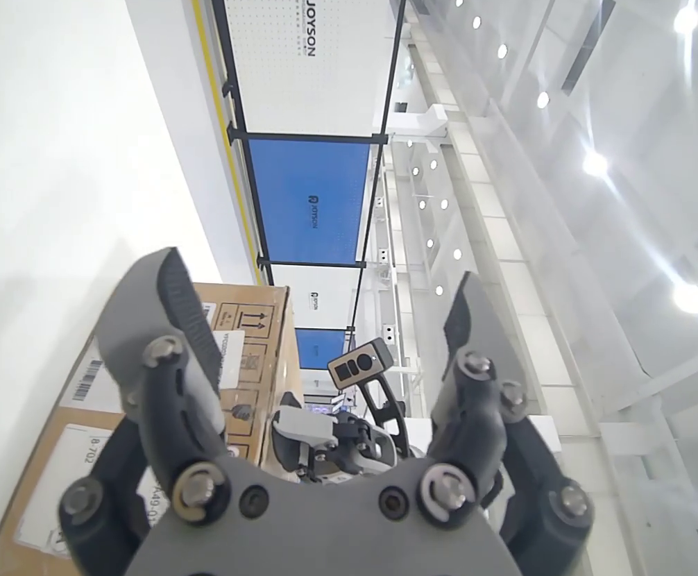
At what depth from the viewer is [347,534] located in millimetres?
57

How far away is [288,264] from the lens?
3.466 m

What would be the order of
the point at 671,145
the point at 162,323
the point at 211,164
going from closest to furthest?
the point at 162,323 < the point at 211,164 < the point at 671,145

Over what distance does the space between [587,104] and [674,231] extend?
196.6cm

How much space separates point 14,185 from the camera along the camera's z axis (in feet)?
0.599

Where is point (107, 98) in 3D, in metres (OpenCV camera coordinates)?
(-0.208, -0.163, 0.253)

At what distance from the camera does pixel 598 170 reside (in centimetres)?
413.6

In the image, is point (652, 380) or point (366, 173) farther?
point (652, 380)

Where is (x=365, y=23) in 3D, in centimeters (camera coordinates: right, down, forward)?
(9.6, -151.2, 177.7)

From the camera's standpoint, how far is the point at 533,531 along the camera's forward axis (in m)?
0.069

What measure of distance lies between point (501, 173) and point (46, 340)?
6586mm

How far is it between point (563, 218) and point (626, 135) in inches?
50.50

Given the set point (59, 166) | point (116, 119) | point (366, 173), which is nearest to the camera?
point (59, 166)

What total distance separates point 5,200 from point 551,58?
20.264 ft

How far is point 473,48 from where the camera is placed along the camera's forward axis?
6.001 metres

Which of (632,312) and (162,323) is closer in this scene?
(162,323)

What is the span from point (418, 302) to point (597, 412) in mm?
3432

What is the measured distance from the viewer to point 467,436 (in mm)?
75

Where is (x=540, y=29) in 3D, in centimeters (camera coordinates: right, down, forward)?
(277.9, -373.9, 455.3)

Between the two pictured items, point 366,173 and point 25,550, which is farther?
point 366,173

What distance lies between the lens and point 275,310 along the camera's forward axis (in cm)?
29.1

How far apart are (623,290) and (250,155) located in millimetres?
4430

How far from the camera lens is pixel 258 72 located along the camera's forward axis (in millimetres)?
1969
